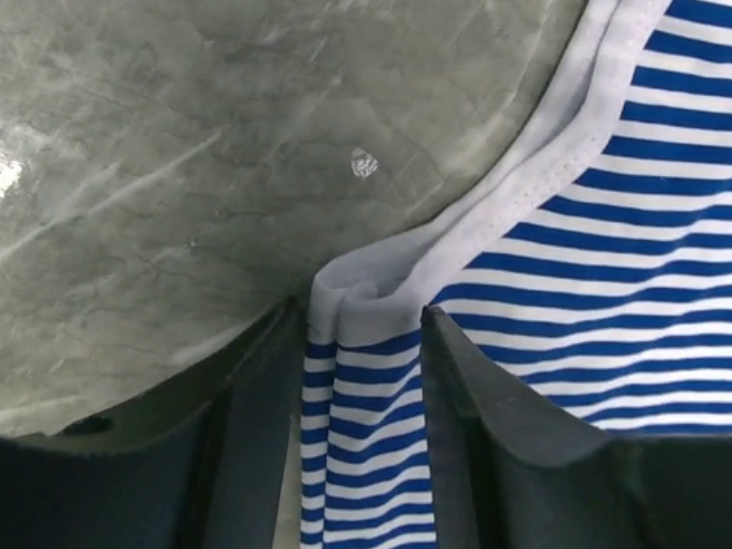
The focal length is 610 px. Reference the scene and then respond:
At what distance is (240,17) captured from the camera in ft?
0.394

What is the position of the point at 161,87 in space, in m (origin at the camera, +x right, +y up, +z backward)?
(-0.041, 0.038, -0.122)

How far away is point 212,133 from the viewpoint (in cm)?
12.9

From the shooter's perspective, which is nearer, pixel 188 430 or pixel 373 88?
pixel 188 430

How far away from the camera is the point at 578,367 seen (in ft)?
0.613

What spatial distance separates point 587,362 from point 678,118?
0.253 feet

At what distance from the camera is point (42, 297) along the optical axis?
133 millimetres

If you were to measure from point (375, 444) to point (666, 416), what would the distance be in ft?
0.362

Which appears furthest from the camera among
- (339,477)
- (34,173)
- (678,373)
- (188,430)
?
(678,373)

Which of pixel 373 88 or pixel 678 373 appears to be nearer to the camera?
pixel 373 88

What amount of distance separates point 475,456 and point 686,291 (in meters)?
0.151

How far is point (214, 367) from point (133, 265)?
1.88 inches

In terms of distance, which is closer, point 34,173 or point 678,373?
point 34,173

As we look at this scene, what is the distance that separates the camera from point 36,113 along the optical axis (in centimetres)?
11.7

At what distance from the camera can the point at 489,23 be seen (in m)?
0.137

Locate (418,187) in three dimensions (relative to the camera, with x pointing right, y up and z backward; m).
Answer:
(0.013, 0.022, -0.150)

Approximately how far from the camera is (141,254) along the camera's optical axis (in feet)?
0.446

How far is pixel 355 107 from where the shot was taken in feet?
0.445

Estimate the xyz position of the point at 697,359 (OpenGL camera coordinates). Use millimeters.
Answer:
(113, -29, -204)

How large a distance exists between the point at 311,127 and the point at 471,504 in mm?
94

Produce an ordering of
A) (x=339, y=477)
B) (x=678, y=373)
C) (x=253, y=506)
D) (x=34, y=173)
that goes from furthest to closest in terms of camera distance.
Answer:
(x=678, y=373) > (x=339, y=477) > (x=34, y=173) > (x=253, y=506)

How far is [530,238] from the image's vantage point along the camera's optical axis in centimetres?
15.9
